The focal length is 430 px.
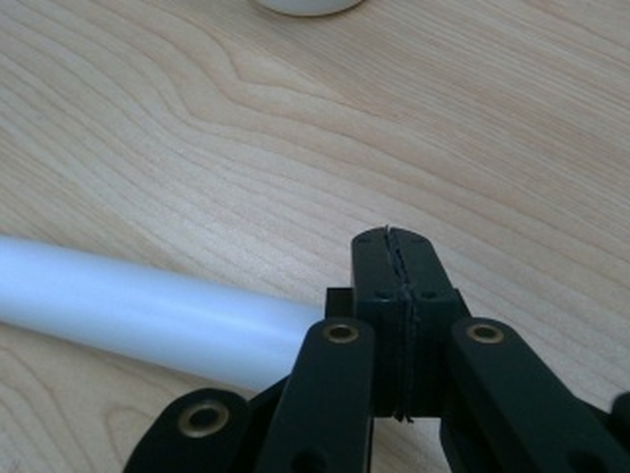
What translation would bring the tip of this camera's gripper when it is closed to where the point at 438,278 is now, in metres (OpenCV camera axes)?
(0.006, 0.002, -0.029)

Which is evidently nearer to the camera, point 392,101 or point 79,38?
point 392,101

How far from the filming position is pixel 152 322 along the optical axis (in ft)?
0.390

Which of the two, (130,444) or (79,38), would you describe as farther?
(79,38)

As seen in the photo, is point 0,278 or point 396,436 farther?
point 0,278

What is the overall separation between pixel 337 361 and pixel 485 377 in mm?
21

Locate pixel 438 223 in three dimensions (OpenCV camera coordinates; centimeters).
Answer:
(4.1, -0.4, 13.9)

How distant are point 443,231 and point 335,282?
39 millimetres

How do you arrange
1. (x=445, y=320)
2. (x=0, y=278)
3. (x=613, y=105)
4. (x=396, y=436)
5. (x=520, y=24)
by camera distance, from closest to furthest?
(x=445, y=320) < (x=396, y=436) < (x=0, y=278) < (x=613, y=105) < (x=520, y=24)

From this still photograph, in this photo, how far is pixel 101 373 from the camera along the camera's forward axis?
0.431 feet

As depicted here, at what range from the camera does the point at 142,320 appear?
119 mm

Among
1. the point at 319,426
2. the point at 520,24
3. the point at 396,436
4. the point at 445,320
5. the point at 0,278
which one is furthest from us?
the point at 520,24

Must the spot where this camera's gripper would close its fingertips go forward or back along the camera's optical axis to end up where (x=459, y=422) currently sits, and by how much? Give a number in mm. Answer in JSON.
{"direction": "back", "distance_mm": 43}

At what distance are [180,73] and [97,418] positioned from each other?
0.430ft

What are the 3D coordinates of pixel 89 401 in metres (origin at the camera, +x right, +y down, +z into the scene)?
(-0.064, 0.047, 0.129)

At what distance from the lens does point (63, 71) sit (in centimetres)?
18.9

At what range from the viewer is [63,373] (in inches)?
5.24

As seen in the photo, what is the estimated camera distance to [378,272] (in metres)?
0.086

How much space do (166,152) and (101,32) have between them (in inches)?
3.10

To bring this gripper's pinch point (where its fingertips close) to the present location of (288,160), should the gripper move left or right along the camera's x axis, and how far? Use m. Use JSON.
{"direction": "left", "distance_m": 0.028}

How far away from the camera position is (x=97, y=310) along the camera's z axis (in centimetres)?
12.1

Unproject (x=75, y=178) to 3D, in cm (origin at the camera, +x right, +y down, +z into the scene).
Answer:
(-8.7, -2.1, 16.4)

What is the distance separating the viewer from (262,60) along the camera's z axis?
18.0cm

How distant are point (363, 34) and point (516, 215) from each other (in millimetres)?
101

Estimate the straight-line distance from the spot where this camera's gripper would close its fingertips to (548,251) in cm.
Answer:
5.9

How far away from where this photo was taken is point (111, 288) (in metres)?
0.123

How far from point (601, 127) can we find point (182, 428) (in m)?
0.165
